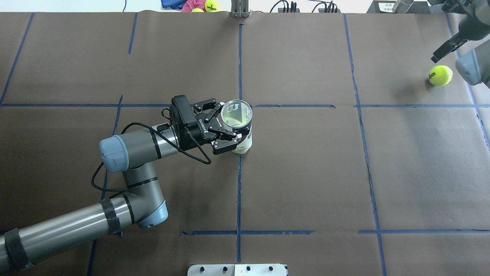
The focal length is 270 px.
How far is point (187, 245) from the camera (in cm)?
74.2
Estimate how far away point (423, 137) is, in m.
0.860
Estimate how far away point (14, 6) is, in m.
1.160
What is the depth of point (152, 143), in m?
0.568
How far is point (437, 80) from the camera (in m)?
0.894
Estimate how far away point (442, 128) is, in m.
0.869
